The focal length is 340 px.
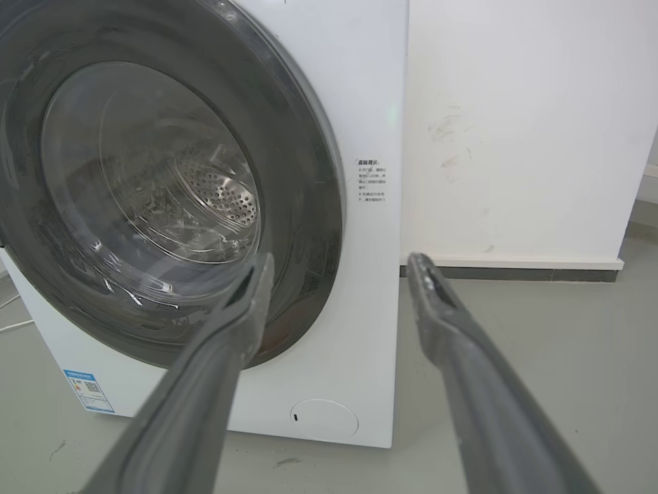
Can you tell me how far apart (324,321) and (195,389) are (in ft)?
1.343

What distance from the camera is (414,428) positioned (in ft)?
2.126

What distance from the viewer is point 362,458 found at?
0.605 metres

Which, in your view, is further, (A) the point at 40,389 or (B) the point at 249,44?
(A) the point at 40,389

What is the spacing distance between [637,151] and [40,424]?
4.932 feet

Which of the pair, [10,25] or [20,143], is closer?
[10,25]

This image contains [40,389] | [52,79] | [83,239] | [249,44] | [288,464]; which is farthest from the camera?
[40,389]

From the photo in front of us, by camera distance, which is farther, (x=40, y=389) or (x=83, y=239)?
(x=40, y=389)

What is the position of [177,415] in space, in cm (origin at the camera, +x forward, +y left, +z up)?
(6.1, 2.7, -3.1)

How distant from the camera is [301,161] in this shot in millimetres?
323

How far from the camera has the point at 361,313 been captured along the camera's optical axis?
0.454 meters

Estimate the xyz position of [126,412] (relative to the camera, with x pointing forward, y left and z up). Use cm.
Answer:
(66.6, 40.2, -32.7)

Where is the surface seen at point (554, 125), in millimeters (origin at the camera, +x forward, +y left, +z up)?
(797, -548, 295)

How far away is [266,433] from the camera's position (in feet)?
2.044

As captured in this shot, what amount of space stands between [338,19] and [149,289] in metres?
0.423

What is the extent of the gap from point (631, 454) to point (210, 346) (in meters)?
0.811

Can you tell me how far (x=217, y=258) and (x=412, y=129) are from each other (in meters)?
0.628

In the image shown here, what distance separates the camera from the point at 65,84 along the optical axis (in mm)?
368

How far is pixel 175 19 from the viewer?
0.287 m

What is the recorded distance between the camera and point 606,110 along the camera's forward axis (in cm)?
75.3

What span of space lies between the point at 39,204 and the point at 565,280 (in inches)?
48.99

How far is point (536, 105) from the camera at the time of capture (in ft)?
2.579

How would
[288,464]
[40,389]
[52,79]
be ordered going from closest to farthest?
[52,79] < [288,464] < [40,389]
